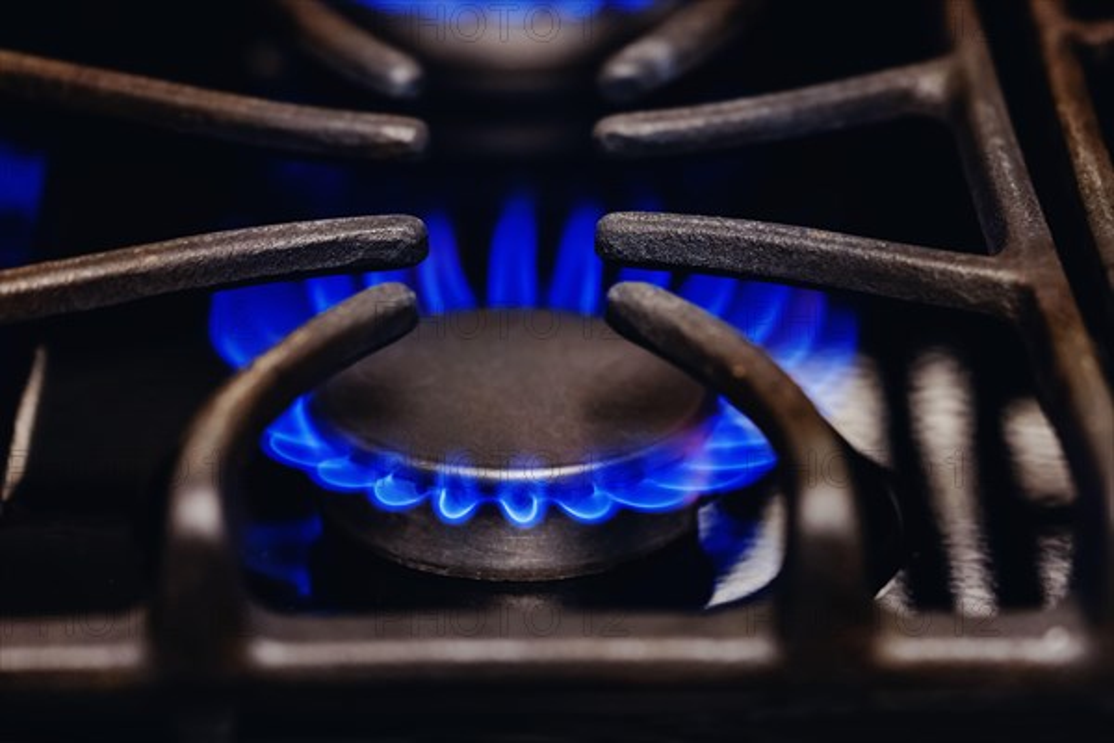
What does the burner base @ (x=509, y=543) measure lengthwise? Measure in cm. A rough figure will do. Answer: 7
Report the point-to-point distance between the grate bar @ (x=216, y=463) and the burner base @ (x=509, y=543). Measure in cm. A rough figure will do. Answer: 6
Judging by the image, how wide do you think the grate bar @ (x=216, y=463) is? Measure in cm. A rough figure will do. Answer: 1
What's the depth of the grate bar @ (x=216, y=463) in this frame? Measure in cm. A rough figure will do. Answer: 40
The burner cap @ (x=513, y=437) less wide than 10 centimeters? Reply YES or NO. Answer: YES
